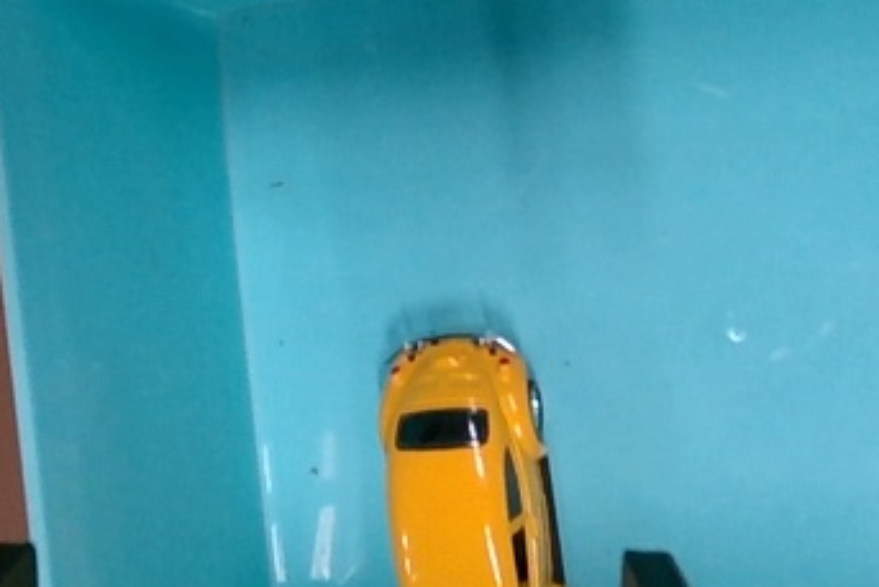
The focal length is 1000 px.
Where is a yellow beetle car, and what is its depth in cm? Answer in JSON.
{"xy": [462, 413], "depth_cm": 27.1}
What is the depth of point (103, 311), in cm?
25.8
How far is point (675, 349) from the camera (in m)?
0.28
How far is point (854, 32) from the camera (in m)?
0.26
